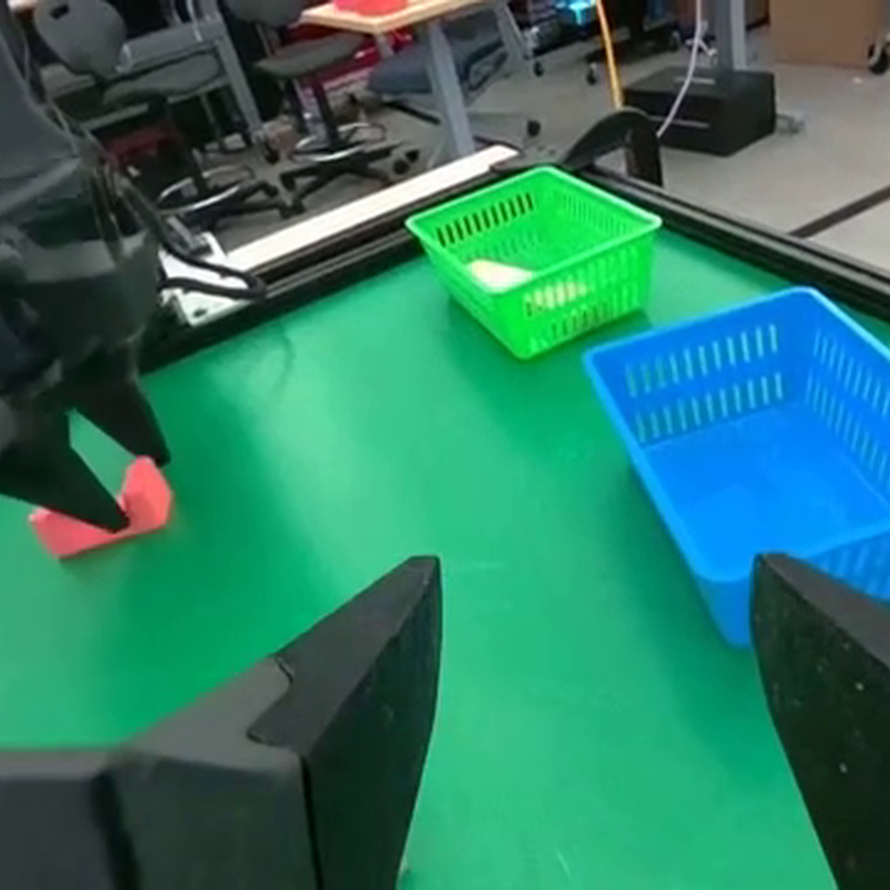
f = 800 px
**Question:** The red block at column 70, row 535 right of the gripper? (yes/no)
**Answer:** no

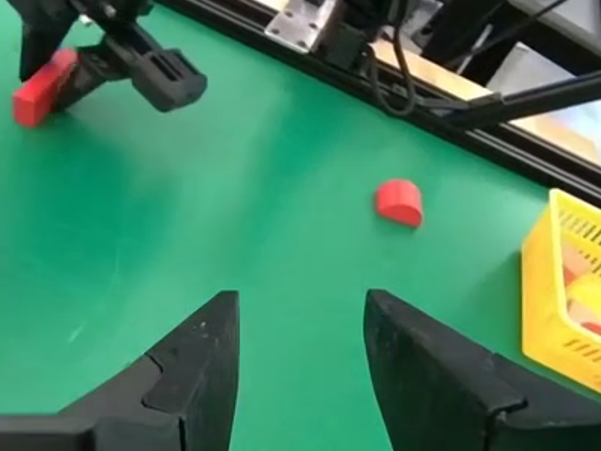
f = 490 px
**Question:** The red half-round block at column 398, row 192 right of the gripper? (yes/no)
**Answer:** yes

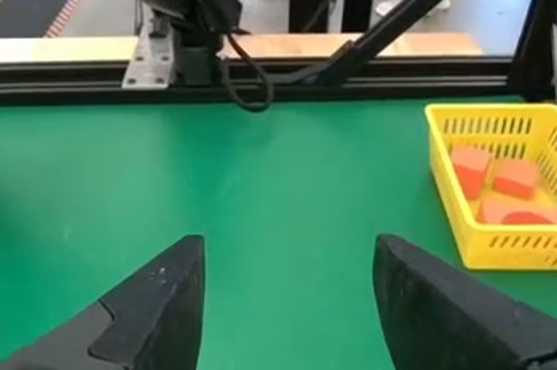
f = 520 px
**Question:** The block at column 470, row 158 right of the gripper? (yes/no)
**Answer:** yes

